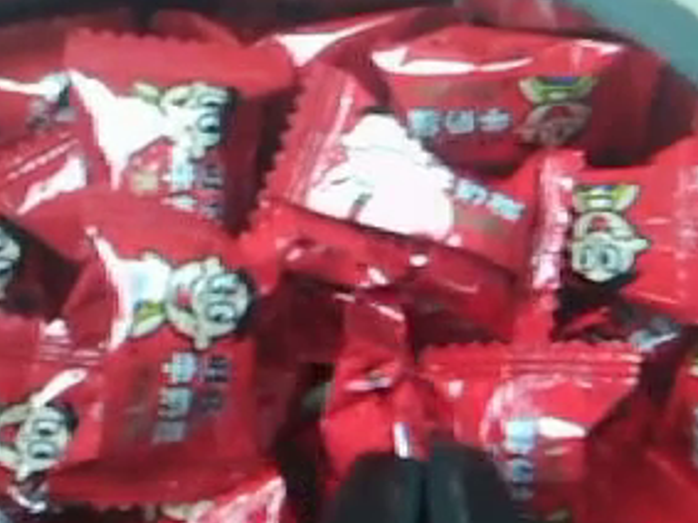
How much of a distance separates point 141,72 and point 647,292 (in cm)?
7.8

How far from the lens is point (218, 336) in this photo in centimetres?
15.7

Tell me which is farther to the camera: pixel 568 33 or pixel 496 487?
pixel 568 33

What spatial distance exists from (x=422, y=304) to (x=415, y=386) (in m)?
0.012

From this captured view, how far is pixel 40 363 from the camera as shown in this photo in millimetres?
182

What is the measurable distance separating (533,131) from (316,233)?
0.115 feet

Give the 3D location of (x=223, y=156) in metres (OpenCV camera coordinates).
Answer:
(-0.017, -0.015, 0.169)

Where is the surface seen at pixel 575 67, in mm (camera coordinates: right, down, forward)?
(32, -27, 168)

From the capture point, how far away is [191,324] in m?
0.156

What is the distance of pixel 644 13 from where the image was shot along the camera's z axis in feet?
0.547

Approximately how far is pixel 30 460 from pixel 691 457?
0.098 m

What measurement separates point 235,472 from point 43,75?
64mm

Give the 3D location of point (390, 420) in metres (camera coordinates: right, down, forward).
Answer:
(0.006, 0.022, 0.167)

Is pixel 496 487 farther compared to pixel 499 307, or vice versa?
pixel 499 307

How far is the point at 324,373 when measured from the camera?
0.183 metres

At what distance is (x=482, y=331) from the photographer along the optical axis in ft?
0.584

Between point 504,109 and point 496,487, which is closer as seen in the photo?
point 496,487

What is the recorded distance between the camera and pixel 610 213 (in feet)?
0.567

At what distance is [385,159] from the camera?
172 millimetres

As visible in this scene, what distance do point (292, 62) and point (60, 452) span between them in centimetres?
6.5

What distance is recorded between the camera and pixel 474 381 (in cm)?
17.0
